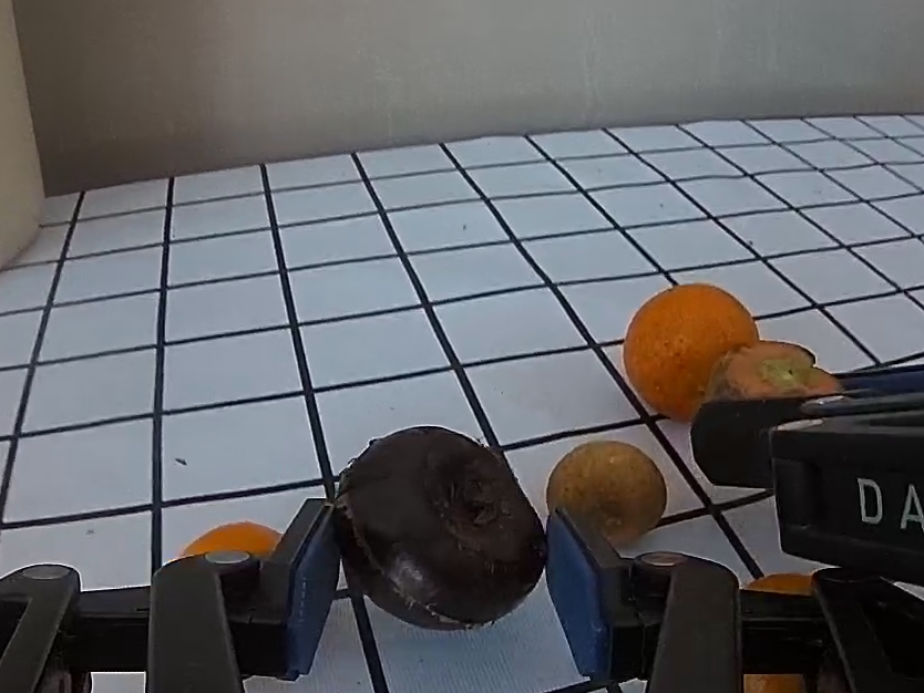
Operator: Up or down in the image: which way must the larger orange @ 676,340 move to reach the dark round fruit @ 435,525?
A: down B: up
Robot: A: down
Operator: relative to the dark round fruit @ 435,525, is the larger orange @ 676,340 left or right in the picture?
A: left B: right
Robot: B: right
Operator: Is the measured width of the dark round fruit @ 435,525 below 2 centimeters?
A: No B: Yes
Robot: A: No
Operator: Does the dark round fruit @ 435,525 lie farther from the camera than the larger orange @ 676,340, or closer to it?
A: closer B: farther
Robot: A: closer
